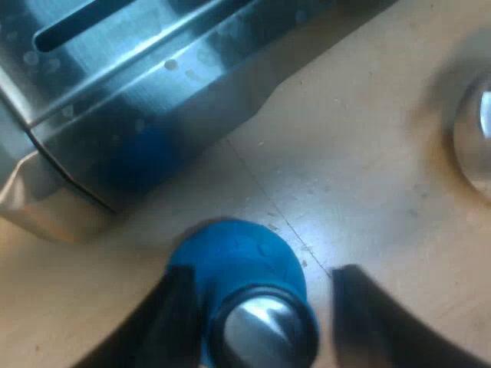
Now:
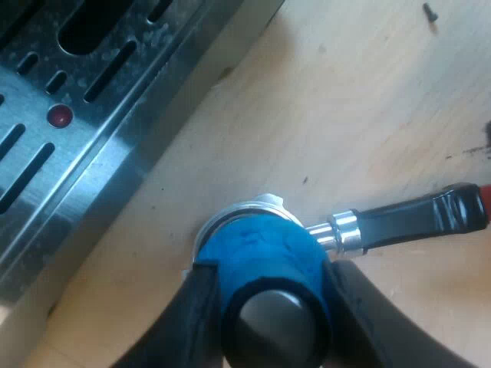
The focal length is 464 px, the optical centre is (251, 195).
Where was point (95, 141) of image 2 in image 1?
out of view
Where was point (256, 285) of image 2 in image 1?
moved
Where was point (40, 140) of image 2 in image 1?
out of view
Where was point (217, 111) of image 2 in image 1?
out of view
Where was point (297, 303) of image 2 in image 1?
moved
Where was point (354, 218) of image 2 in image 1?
out of view
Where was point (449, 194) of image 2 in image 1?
out of view
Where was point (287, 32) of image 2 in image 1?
out of view
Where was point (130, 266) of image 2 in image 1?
[359, 88]
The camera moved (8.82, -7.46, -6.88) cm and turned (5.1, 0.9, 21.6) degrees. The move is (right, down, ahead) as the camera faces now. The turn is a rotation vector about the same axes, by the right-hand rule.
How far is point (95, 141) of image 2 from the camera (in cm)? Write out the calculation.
In image 1: out of view, so can't triangulate
Depth ≈ 20.7 cm
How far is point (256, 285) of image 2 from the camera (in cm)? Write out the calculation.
In image 1: it moved, so can't triangulate
Depth ≈ 10.8 cm
